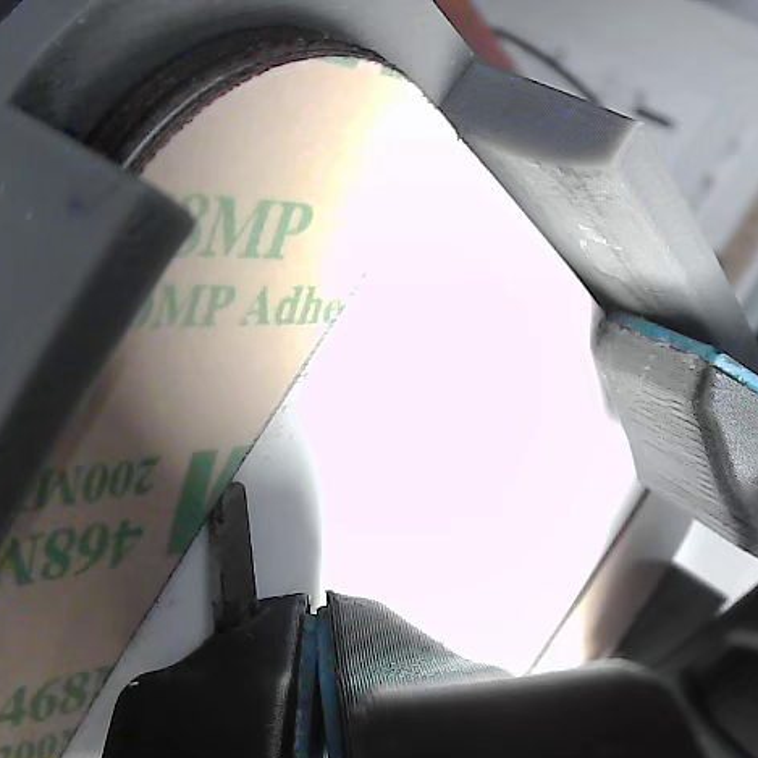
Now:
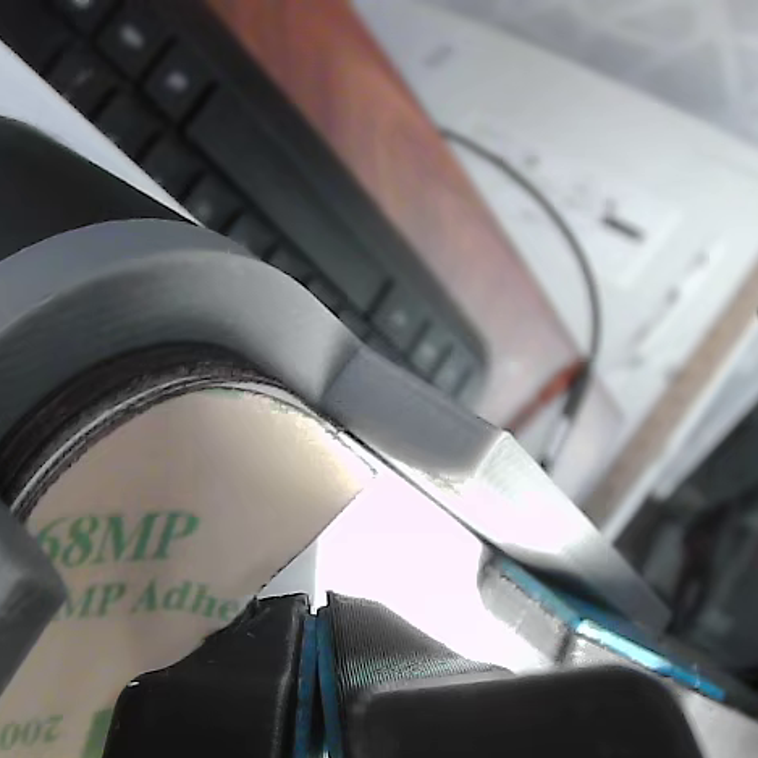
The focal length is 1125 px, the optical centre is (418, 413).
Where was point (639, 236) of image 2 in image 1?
[671, 125]
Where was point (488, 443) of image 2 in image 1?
[624, 133]
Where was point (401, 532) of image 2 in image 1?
[520, 266]
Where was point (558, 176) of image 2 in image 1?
[586, 70]
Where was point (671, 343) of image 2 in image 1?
[709, 229]
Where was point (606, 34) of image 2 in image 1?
out of view
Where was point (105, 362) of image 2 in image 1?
[216, 38]
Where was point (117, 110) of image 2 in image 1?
out of view
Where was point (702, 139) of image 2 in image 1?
[726, 29]
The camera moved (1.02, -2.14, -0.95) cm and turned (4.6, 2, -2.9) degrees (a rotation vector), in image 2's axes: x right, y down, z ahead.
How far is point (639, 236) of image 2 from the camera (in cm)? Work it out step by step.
Same point in image 1: (671, 125)
Lens distortion: too large to triangulate
Depth ≈ 202.5 cm
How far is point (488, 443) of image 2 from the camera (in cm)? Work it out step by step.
Same point in image 1: (624, 133)
Lens distortion: too large to triangulate
Depth ≈ 11.8 cm
